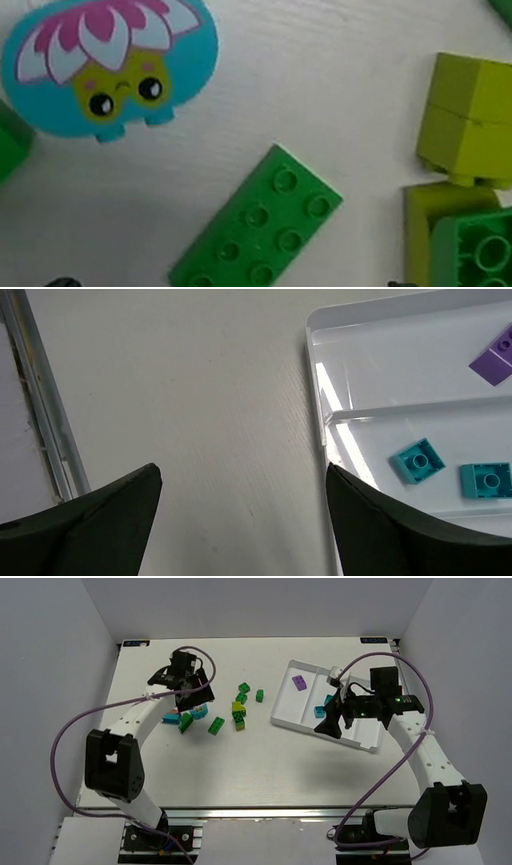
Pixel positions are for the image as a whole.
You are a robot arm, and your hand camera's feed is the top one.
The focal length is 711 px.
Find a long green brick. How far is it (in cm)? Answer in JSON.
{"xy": [260, 234], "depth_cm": 25.5}
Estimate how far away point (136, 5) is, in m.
0.200
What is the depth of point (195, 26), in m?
0.206
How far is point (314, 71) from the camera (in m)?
0.251
